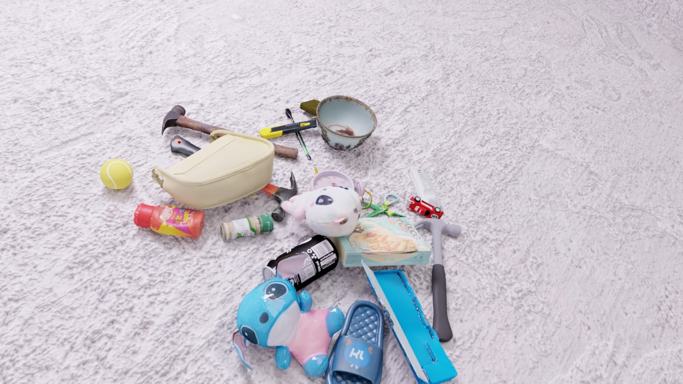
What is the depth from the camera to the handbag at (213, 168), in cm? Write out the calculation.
Opposite edges: (175, 199), (271, 141)
Real span across the view ≈ 24.4 cm
Span in the image = √((271 − 175)² + (199 − 141)²) = 112 px
Focal length ≈ 490 px
Depth = focal length × real span / span in the image = 490 × 24.4 / 112 = 106.8 cm
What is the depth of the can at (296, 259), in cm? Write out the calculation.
Opposite edges: (265, 280), (332, 242)
Real span across the view ≈ 15.7 cm
Span in the image = √((332 − 265)² + (280 − 242)²) = 77 px
Depth = focal length × real span / span in the image = 490 × 15.7 / 77 = 99.9 cm
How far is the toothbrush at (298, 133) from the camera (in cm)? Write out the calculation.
Opposite edges: (286, 108), (309, 160)
Real span across the view ≈ 14.9 cm
Span in the image = √((309 − 286)² + (160 − 108)²) = 57 px
Depth = focal length × real span / span in the image = 490 × 14.9 / 57 = 128.1 cm
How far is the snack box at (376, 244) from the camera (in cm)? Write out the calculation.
Opposite edges: (334, 243), (424, 240)
Real span across the view ≈ 19.7 cm
Span in the image = √((424 − 334)² + (243 − 240)²) = 90 px
Depth = focal length × real span / span in the image = 490 × 19.7 / 90 = 107.3 cm
